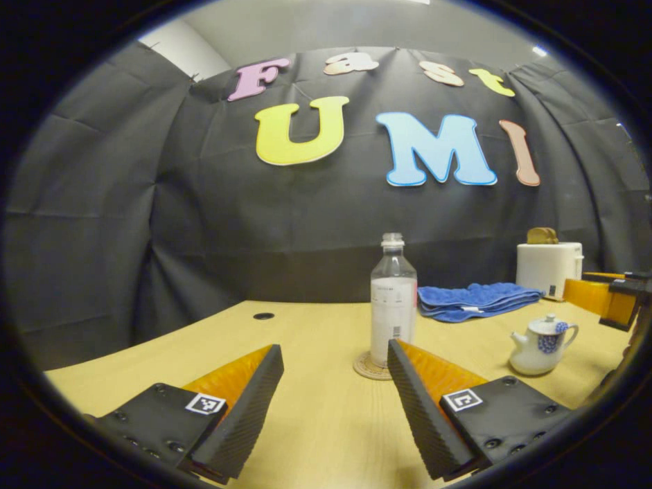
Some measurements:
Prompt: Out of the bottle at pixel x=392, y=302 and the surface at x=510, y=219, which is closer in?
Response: The bottle at pixel x=392, y=302.

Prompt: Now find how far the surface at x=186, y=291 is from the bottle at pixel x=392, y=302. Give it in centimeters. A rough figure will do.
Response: 74 centimeters.

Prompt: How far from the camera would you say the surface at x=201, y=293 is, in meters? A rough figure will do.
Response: 0.68 meters.

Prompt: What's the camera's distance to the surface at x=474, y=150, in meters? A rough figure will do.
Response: 0.55 meters.

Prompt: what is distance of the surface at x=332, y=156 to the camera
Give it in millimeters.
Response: 646 millimeters.

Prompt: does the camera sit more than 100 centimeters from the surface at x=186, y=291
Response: No.

